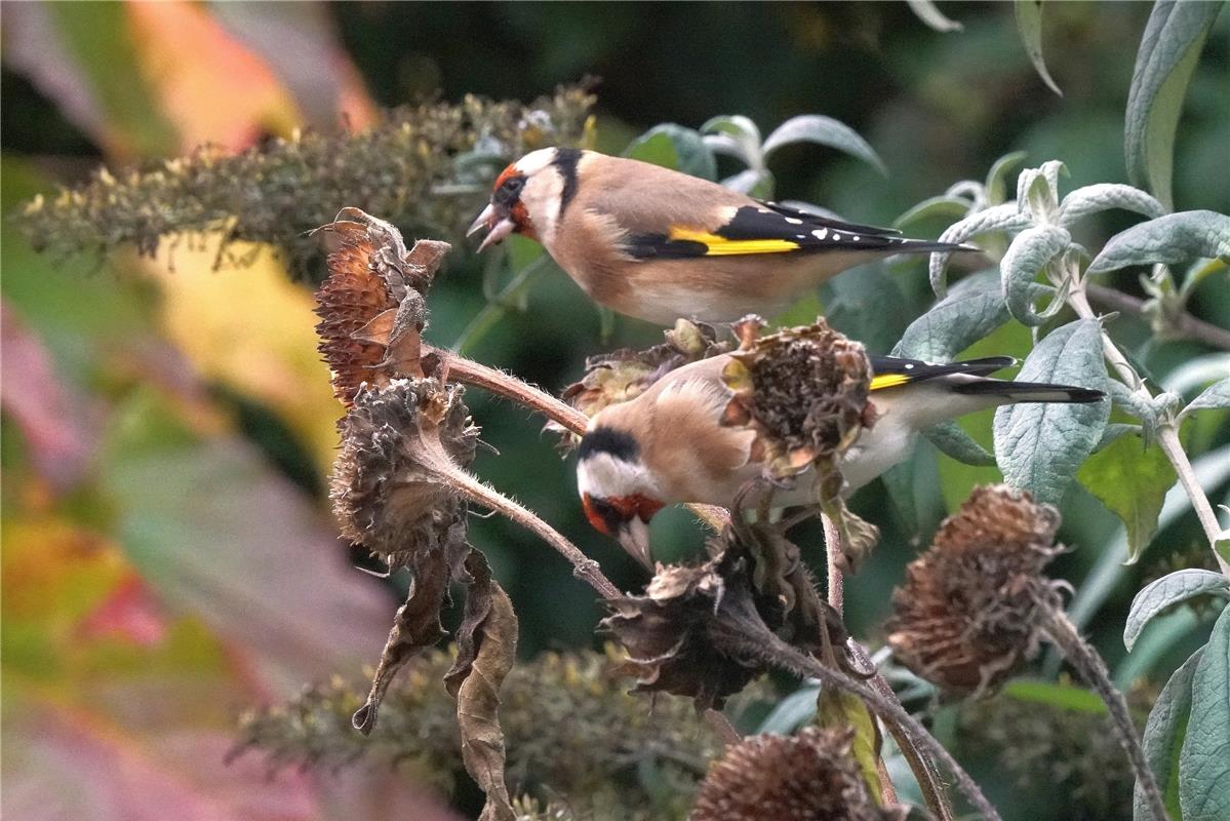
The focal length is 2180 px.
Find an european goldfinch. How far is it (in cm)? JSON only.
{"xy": [721, 455], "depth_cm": 46.7}
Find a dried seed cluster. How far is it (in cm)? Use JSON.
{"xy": [310, 180], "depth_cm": 63.1}
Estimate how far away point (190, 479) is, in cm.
89.7
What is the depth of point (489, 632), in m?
0.43
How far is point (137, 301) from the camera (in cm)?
92.1
